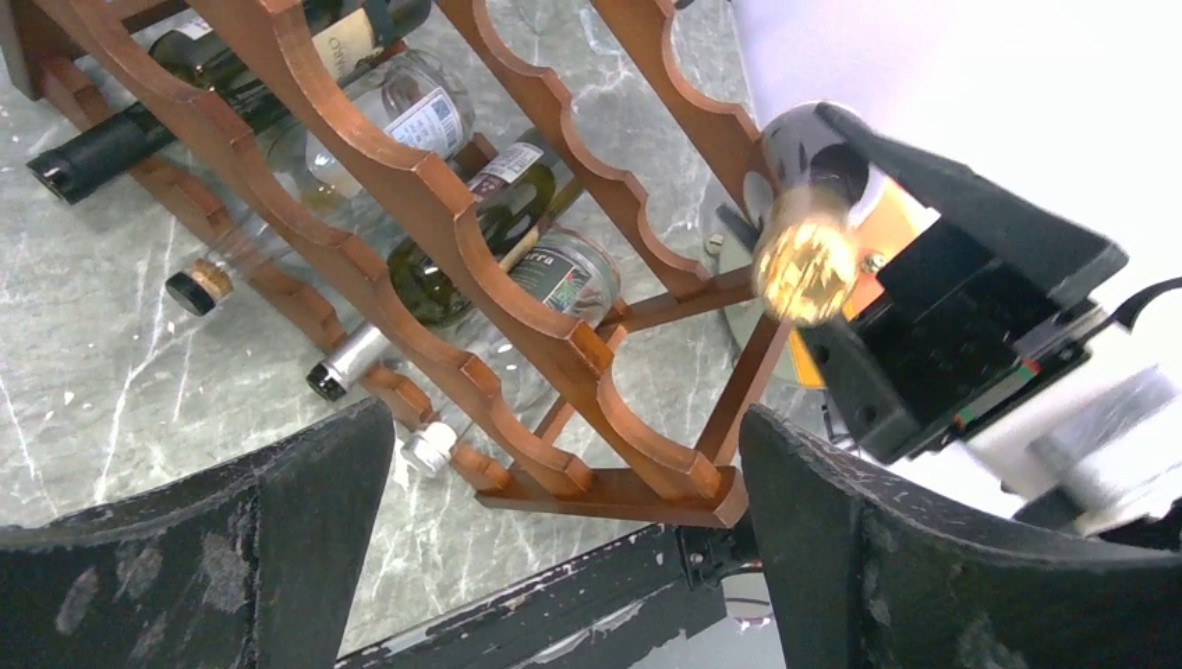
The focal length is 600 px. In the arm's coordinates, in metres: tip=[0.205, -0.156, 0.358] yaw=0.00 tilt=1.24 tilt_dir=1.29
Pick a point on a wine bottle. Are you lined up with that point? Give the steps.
Wine bottle: pixel (105, 152)
Where the gripper would land, going straight down: (266, 460)
Gap right in the image ≈ -0.120 m
Gap up in the image ≈ 0.174 m
Image right, in the arm's axes = (cos(yaw), sin(yaw)) = (cos(0.00), sin(0.00)) = (1.000, 0.000)
Image up, in the arm's axes = (-sin(yaw), cos(yaw)) = (0.000, 1.000)
Move = gap right × image right + gap up × image up = -0.120 × (1.000, 0.000) + 0.174 × (0.000, 1.000) = (-0.120, 0.174) m
New position = tip + move = (0.205, -0.156) + (-0.120, 0.174) = (0.085, 0.018) m
Length of the move = √((-0.120)² + 0.174²) = 0.211 m
Lined up (within 0.02 m)? 0.211 ≥ 0.02, so no
